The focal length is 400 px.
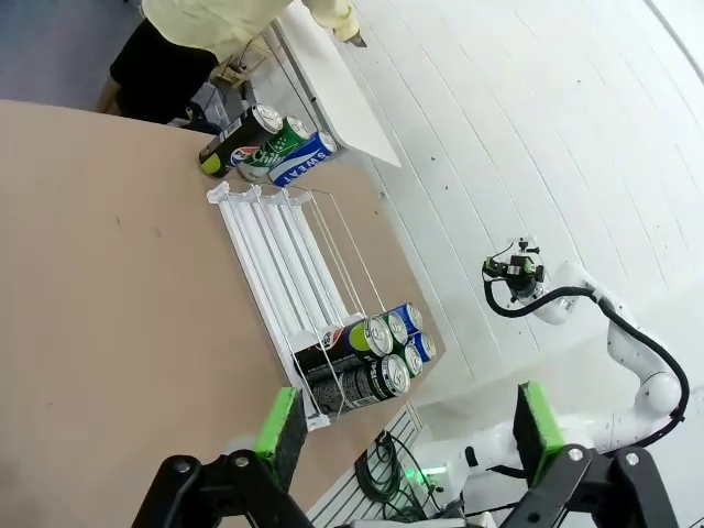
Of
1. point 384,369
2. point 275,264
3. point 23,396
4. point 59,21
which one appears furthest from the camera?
point 59,21

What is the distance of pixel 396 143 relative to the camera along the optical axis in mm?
2049

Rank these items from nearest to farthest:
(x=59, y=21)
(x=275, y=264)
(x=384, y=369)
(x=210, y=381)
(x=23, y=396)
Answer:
(x=23, y=396), (x=210, y=381), (x=384, y=369), (x=275, y=264), (x=59, y=21)

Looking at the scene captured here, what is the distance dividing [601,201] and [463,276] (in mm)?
783

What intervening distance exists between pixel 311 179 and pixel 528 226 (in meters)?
1.30

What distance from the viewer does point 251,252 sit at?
0.58 m

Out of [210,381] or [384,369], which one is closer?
[210,381]

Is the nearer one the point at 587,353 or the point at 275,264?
the point at 275,264

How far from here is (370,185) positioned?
117.4 centimetres

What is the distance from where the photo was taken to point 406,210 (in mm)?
2059

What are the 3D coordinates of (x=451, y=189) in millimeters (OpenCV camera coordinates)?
(500, -398, 1937)

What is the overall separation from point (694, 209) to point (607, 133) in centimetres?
57.2

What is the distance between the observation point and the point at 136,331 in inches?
14.93

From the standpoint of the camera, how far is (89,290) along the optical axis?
0.35 meters

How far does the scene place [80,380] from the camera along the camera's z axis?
0.30 metres

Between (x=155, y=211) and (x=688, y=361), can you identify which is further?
(x=688, y=361)

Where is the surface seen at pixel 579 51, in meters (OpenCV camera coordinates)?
(1.134, -1.087, 1.553)

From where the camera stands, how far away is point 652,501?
64mm

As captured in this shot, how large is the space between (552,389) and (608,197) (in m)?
0.98

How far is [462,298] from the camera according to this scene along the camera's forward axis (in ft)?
6.43

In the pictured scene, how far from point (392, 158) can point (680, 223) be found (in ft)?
4.63

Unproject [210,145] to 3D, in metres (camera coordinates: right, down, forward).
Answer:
(-0.213, -0.186, 0.558)

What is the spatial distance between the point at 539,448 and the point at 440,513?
1.05 metres
